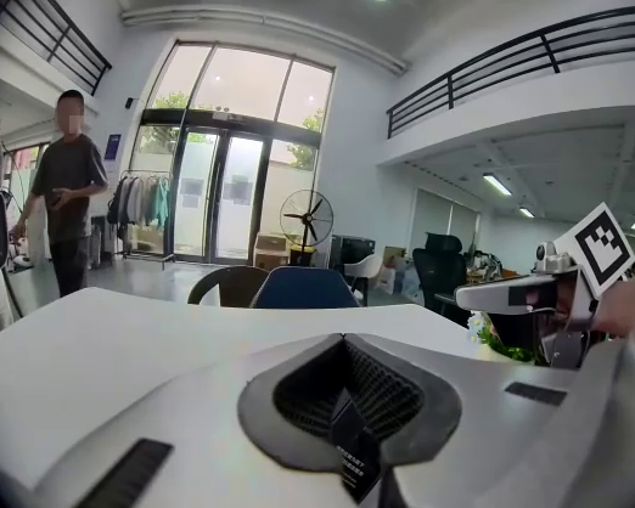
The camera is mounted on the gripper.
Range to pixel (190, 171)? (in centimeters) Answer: 272.9 cm.
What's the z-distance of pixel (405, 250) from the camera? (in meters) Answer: 3.759 m.
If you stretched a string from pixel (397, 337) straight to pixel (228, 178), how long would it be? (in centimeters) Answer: 346.5 cm.
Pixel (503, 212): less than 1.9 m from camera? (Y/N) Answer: N.
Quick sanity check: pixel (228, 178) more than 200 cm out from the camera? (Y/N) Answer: Y.
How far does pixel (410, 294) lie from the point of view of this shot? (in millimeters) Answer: 3208 mm.
